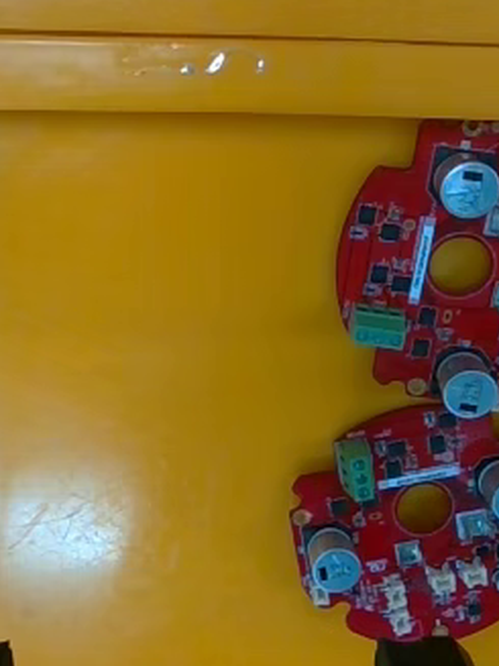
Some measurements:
[request] What's the as-the-crow-flies distance from pixel x=310, y=579 to the yellow bin seen at x=37, y=369? Answer in cm. Answer in JSON.
[reply] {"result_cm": 11.4}
[request] What depth would a depth sensor at the camera report for the yellow bin seen at x=37, y=369? Answer in cm. Answer in JSON.
[reply] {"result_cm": 25.7}
[request] So how far away from us is pixel x=143, y=396 in this picture? Answer in cm. Answer in JSON.
[reply] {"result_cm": 26.5}
